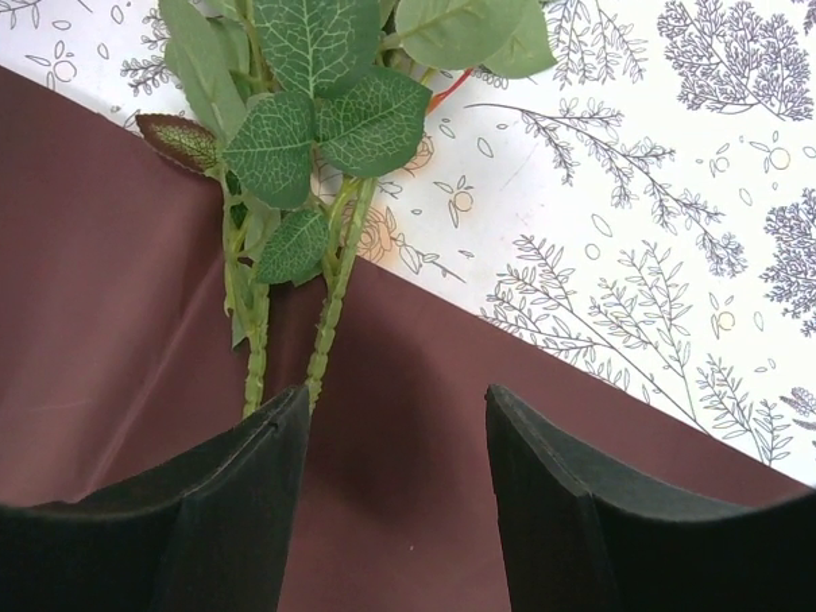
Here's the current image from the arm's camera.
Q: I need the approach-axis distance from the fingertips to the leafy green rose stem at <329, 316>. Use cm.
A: 3.7 cm.
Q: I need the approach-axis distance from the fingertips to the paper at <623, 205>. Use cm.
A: 9.3 cm.
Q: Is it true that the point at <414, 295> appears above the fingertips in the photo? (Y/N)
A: Y.
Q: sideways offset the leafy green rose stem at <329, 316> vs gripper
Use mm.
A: Left 23 mm.
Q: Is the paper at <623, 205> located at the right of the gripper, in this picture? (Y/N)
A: Y.
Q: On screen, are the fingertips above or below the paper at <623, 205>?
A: Below.
